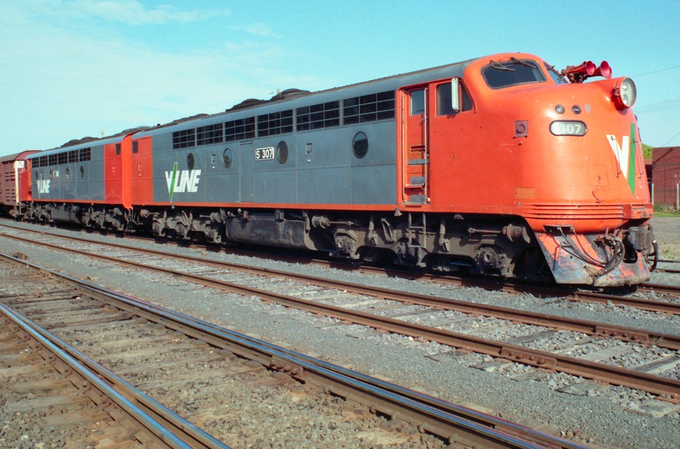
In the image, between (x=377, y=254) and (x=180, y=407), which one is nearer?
(x=180, y=407)

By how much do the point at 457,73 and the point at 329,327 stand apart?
472cm

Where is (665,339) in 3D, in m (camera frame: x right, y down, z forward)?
(3.48, 1.23, 6.28)

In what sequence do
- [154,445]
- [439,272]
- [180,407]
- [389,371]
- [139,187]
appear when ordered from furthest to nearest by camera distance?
1. [139,187]
2. [439,272]
3. [389,371]
4. [180,407]
5. [154,445]

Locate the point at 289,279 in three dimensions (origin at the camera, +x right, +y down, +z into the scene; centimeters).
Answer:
(-96, 104, 1133)

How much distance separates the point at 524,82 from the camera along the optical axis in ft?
30.8

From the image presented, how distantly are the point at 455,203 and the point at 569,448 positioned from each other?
6.27 metres

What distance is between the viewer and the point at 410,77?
10.4 metres

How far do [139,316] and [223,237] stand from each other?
898 centimetres

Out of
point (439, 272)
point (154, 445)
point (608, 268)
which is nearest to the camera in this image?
point (154, 445)

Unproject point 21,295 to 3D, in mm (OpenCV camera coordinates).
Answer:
(-5309, 1187, 9947)

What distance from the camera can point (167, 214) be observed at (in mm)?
19092

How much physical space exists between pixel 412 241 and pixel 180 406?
21.6 ft

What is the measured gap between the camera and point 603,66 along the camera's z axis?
9.27m

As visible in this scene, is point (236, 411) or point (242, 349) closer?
point (236, 411)

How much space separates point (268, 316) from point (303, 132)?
217 inches

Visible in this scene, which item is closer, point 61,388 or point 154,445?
point 154,445

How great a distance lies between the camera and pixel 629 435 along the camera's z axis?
4133 millimetres

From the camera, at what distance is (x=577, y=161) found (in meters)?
8.55

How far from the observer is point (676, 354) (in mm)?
6025

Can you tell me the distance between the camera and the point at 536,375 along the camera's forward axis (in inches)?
214

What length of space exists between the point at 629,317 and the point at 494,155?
299 centimetres

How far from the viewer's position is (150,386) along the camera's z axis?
5221mm
